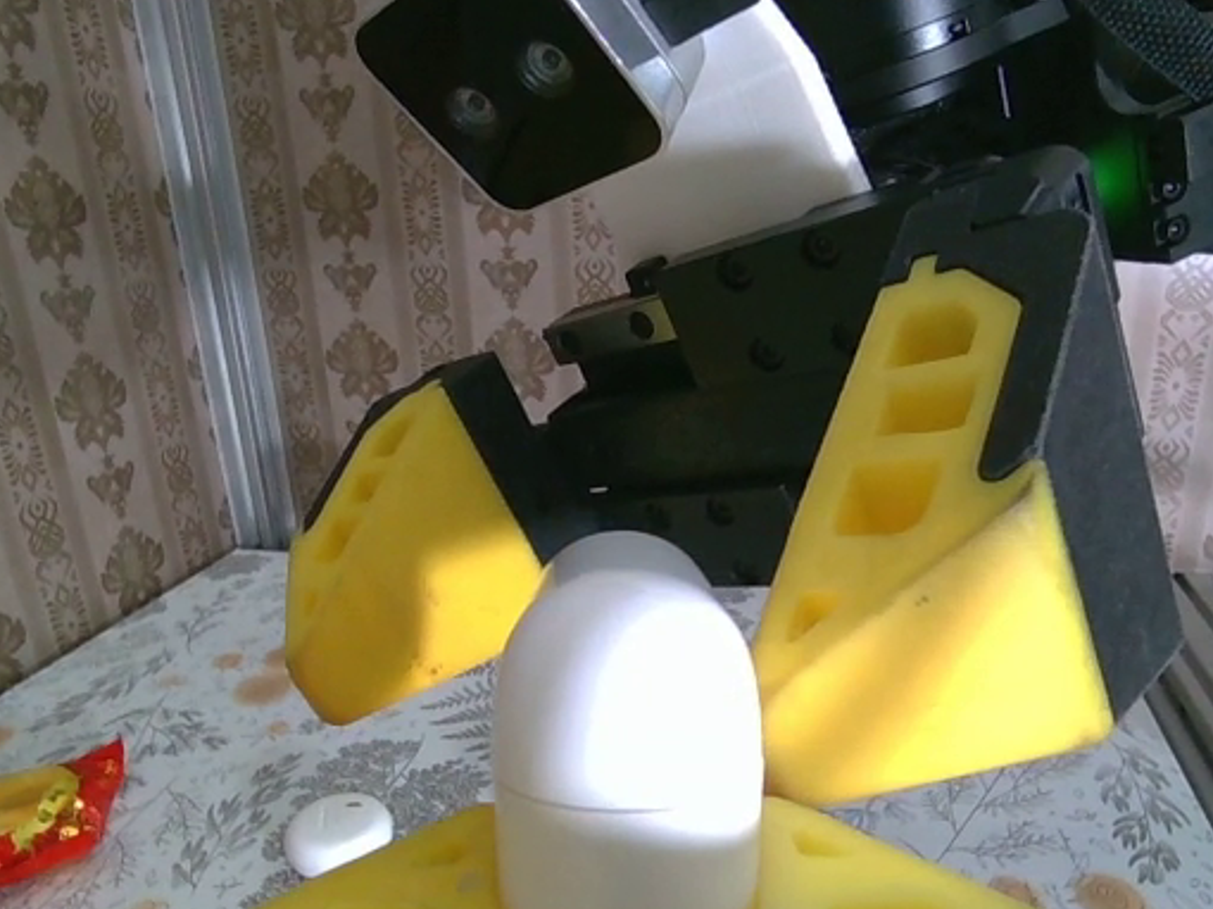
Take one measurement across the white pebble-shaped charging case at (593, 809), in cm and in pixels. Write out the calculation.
Physical size: about 2.0 cm
Edge pixels: (495, 809), (762, 809)
Size in the image = 762 - 495 = 267 px
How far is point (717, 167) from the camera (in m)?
0.156
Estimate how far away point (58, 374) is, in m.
0.654
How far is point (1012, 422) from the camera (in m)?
0.090
